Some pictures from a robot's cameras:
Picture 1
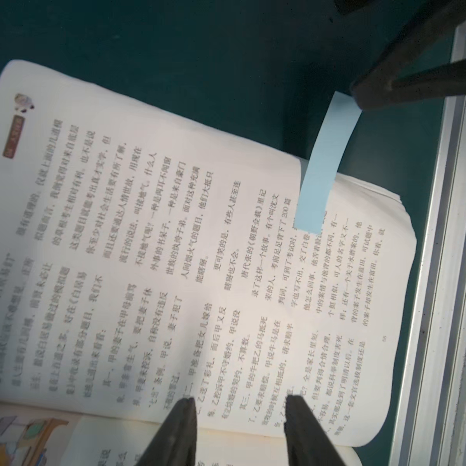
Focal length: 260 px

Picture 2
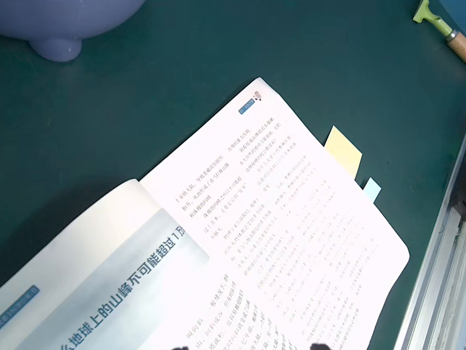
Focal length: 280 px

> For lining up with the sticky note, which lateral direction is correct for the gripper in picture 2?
Right.
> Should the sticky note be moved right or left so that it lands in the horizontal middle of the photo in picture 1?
Left.
